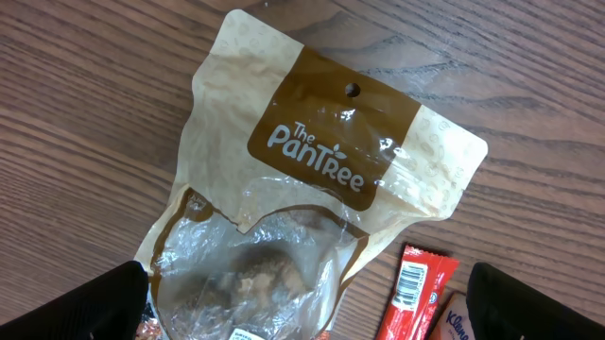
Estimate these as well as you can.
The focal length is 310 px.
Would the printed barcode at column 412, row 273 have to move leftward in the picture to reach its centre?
yes
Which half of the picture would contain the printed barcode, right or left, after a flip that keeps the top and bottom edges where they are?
left
